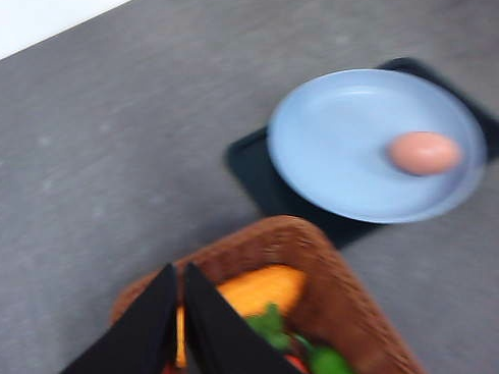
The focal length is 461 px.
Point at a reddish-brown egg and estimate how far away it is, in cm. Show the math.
Location: (424, 153)
Opposite edges: (424, 132), (424, 174)
Apparent size = 174 − 132 = 42 px
Real size ≈ 4.4 cm
Distance = focal length × real size ÷ apparent size = 461 × 4.4 ÷ 42 = 48.3 cm
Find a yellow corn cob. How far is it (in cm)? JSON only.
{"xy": [259, 288], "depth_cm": 39.5}
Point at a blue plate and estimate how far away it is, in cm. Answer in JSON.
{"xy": [336, 138], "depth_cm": 53.5}
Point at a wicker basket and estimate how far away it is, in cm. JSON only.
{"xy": [326, 271], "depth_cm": 39.5}
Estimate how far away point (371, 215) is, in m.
0.466
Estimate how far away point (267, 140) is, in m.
0.551
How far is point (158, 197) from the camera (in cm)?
53.6
